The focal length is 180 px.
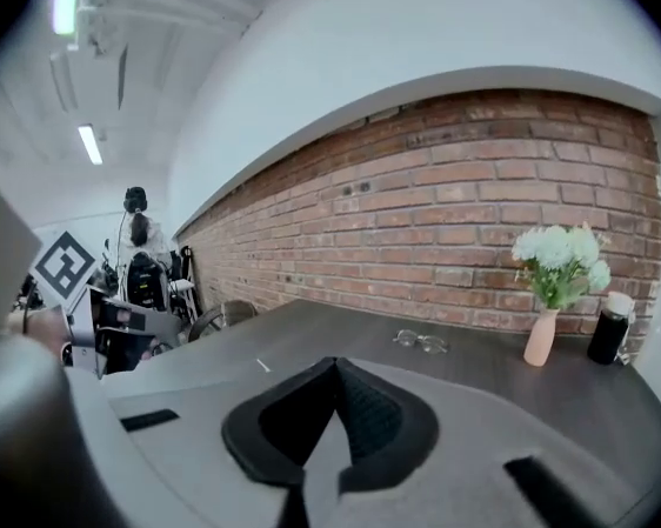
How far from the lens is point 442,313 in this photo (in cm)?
47.8

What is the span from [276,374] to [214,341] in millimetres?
281

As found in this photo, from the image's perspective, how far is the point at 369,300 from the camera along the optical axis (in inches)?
24.83

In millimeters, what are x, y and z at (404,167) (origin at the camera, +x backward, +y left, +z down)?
(-488, -224, -299)

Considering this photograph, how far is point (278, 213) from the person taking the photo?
880 millimetres

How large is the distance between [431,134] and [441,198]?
0.648ft

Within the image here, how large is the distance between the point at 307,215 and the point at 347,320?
467 mm

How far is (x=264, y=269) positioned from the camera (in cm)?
104.3

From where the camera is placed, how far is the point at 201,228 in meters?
1.803

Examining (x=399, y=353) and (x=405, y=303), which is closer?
(x=399, y=353)

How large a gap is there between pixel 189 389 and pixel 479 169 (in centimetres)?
88.1

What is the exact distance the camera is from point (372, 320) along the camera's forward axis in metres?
0.563

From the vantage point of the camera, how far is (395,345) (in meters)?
0.413

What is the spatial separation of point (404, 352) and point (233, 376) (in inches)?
15.82

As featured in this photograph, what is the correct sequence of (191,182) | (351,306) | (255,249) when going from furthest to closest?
(191,182), (255,249), (351,306)

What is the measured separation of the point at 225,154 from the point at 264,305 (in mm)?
993

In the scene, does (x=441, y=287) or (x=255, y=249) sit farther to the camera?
(x=255, y=249)

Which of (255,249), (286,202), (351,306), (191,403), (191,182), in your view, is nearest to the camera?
(191,403)

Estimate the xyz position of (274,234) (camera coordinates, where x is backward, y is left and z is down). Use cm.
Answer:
(-92.3, 29.8, -15.8)

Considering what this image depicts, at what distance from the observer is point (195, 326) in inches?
39.44

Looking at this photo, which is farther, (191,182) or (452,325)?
(191,182)

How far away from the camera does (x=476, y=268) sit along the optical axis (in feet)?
1.334

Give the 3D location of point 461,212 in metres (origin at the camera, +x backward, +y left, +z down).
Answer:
(-0.413, -0.358, -0.145)
